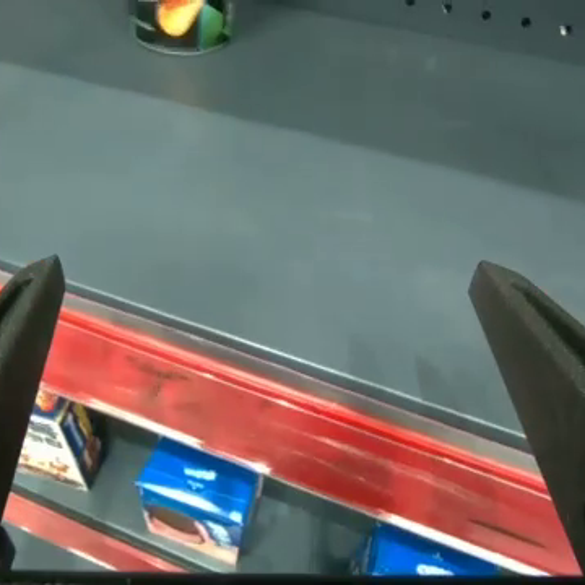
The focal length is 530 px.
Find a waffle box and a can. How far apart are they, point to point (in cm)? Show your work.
Waffle box: at (197, 489), depth ≈ 44.1 cm
Can: at (182, 26), depth ≈ 31.9 cm
Offset across the image ≈ 32.4 cm
Depth offset = 44.1 − 31.9 = 12.2 cm
Straight-line distance = √(offset across the image² + depth offset²) = √(32.4² + 12.2²) = 34.6 cm
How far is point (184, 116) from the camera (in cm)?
28.8
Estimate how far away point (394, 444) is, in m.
0.18
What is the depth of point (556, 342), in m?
0.10
